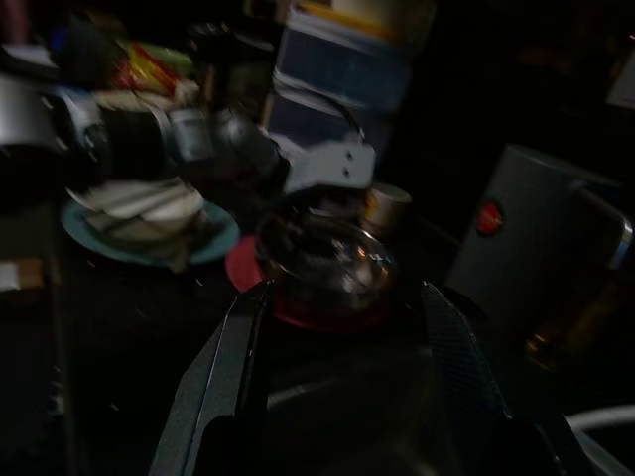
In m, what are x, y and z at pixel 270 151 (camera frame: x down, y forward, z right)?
(-0.078, 0.382, -0.044)

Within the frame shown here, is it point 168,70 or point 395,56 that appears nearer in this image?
point 395,56

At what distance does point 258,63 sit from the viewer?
2.911ft

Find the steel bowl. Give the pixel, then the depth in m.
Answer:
(327, 260), 0.506 m

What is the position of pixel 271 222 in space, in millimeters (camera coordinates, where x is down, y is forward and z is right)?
(-13, 493, -55)

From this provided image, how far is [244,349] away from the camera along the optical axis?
0.263ft

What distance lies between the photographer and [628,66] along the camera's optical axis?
478mm

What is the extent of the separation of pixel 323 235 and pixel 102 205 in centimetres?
27.5

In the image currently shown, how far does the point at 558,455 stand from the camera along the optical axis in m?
0.065

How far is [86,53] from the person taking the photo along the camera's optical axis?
3.555ft

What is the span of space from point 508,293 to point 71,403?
0.445 meters

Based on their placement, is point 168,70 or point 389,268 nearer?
point 389,268

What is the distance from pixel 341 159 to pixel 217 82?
2.044ft

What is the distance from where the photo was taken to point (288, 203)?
0.431 m

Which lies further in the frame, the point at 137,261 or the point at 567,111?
the point at 567,111

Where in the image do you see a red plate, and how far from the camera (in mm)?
(298,306), 435 mm

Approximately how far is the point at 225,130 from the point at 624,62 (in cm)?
48.3

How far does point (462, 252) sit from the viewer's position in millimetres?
510

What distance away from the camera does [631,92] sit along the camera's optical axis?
477 millimetres
